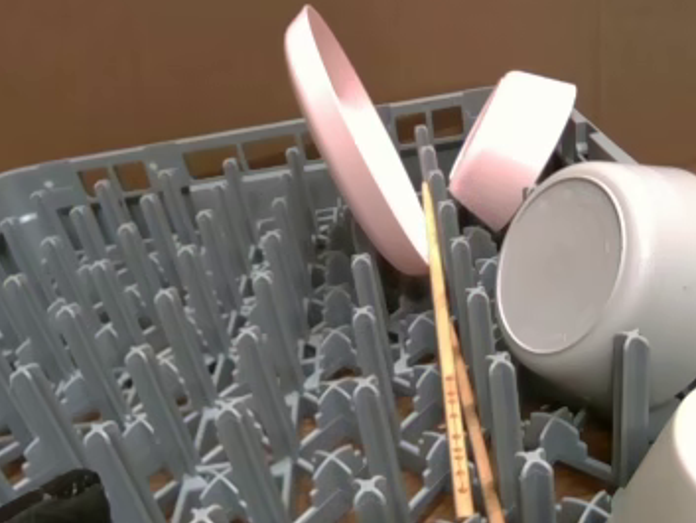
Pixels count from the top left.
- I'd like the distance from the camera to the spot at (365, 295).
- 13.2 inches
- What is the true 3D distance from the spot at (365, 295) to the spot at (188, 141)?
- 12.0 inches
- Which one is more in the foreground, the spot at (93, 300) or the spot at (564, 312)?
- The spot at (564, 312)
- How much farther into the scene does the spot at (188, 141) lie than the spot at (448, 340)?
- 10.0 inches
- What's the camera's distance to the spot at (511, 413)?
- 9.7 inches
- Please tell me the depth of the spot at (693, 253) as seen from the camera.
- 9.3 inches
